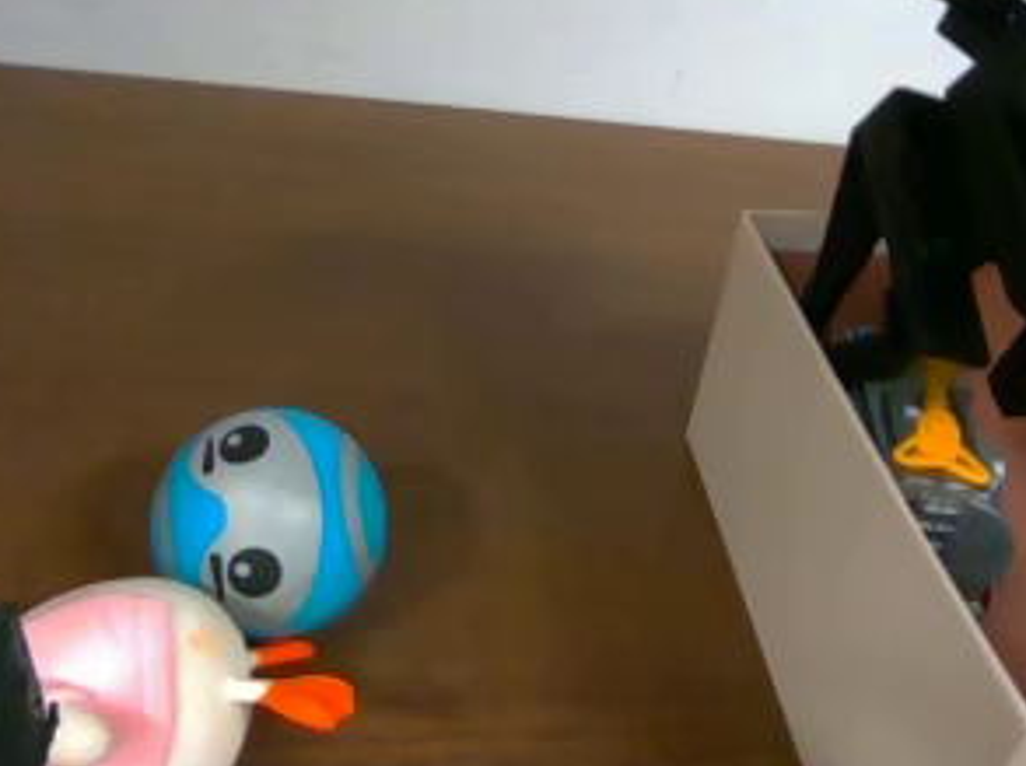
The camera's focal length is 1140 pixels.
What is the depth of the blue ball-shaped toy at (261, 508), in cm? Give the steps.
True size ≈ 5.7 cm
Opposite edges: (179, 451), (369, 582)
Apparent size = √((369 − 179)² + (582 − 451)²) = 231 px
Distance = focal length × true size / apparent size = 1140 × 5.7 / 231 = 28.1 cm
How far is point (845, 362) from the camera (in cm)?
30.6
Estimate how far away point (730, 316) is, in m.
0.37
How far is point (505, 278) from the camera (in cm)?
48.0
